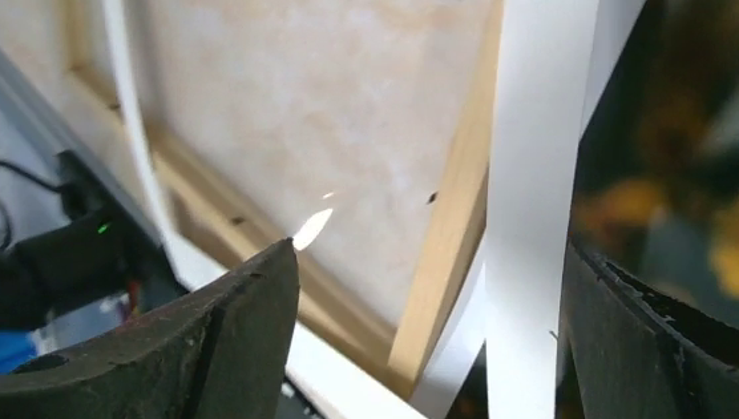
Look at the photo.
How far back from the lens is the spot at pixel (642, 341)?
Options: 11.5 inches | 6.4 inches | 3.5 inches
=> 3.5 inches
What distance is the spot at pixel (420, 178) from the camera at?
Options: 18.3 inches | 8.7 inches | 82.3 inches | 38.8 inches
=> 8.7 inches
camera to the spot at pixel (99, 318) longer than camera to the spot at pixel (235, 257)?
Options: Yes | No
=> Yes
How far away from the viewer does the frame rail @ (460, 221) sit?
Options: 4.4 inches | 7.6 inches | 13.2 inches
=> 7.6 inches
